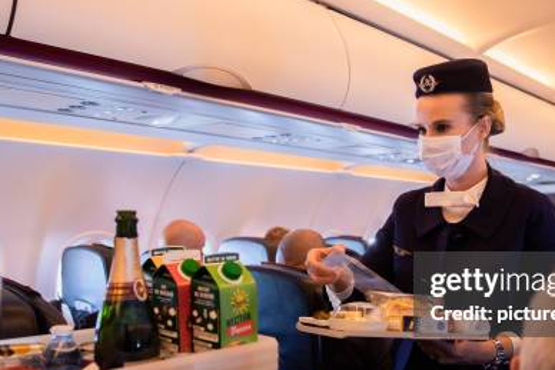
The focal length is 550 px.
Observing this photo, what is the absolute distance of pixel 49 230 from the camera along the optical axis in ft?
16.2

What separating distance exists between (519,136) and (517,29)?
1.53 meters

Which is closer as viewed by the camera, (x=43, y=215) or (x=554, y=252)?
(x=554, y=252)

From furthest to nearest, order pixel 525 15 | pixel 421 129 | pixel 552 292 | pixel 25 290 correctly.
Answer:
pixel 525 15
pixel 25 290
pixel 421 129
pixel 552 292

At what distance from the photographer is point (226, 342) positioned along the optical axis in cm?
128

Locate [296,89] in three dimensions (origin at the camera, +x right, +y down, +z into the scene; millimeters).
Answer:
(111, -532, 3100)

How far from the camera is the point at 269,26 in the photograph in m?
2.86

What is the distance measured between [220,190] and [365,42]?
2.94m

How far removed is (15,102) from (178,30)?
3.92 feet

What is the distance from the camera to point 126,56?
2.44 metres

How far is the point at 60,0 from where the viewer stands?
2160 mm

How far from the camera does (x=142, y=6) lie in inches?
93.4

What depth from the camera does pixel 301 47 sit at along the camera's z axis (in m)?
3.01

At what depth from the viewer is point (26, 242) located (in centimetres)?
483

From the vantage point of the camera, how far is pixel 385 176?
25.0ft

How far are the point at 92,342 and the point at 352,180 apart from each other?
19.8 feet

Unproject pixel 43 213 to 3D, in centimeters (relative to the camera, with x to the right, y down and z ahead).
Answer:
(-193, 24, 485)

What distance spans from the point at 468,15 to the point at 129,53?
8.16 feet

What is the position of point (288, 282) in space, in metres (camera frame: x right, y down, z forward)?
(0.05, 0.46, 2.62)

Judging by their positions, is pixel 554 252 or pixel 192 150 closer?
pixel 554 252

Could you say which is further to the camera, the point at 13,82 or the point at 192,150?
the point at 192,150

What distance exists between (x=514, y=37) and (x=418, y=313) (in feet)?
11.0

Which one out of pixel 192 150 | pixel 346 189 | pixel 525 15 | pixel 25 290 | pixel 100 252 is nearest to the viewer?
pixel 25 290
